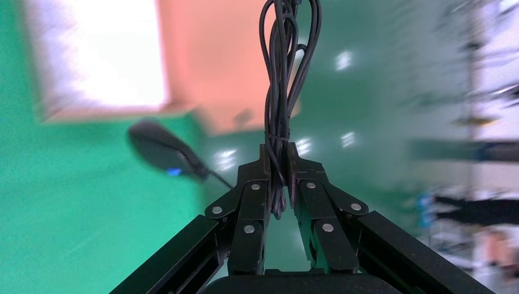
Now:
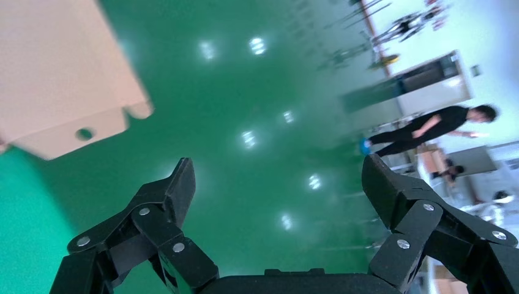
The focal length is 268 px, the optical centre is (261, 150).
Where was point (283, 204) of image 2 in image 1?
hidden
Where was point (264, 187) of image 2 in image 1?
hidden
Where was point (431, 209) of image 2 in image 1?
on the gripper
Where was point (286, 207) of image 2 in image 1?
hidden
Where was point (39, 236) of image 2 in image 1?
[146, 195]
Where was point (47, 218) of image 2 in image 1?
[155, 182]
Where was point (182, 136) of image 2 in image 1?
hidden
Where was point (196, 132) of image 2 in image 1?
hidden
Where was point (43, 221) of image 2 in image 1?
[152, 183]
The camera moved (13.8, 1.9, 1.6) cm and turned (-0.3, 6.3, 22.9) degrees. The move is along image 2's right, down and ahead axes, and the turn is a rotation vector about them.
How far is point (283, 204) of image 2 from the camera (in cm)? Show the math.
Same point in image 1: hidden, so can't triangulate
Depth by eye ≈ 87.1 cm
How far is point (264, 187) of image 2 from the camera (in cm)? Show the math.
Same point in image 1: hidden, so can't triangulate
Depth by eye ≈ 81.8 cm
